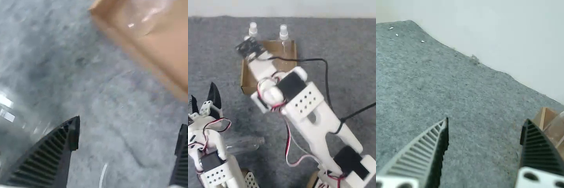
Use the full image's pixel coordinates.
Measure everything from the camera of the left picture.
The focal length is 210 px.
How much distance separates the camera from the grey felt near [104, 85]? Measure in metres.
0.275 m
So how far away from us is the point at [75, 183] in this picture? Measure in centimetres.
27.7 cm
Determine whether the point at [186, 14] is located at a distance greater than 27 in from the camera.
Nope
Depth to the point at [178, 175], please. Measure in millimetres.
86 mm
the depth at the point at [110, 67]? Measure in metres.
0.275 m
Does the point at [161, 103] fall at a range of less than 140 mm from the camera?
Nope
